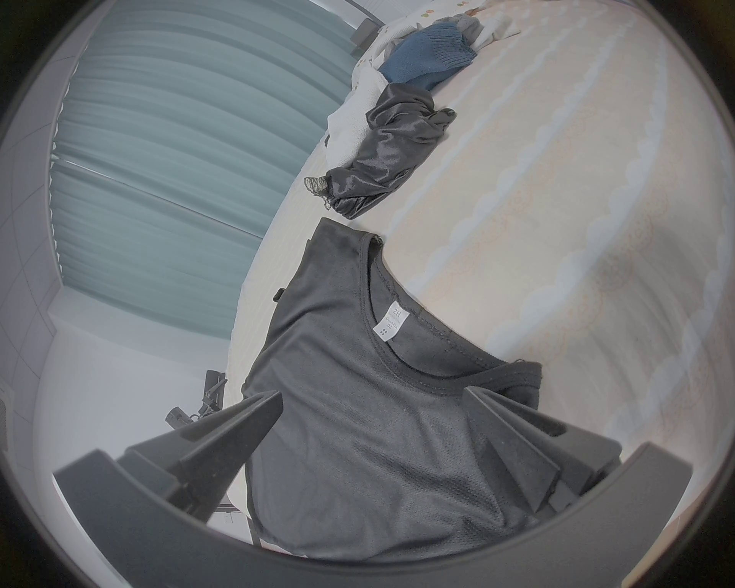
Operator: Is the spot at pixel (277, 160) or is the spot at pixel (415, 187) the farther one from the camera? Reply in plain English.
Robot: Seen from the camera, of the spot at pixel (277, 160) and the spot at pixel (415, 187) the further one is the spot at pixel (277, 160).
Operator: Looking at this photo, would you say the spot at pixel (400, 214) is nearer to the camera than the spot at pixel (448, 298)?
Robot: no
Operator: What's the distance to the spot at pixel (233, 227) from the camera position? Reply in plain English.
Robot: In this image, the depth of the spot at pixel (233, 227) is roughly 139.5 centimeters.
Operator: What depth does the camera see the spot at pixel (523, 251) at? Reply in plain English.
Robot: The camera sees the spot at pixel (523, 251) at a depth of 10.0 centimeters.
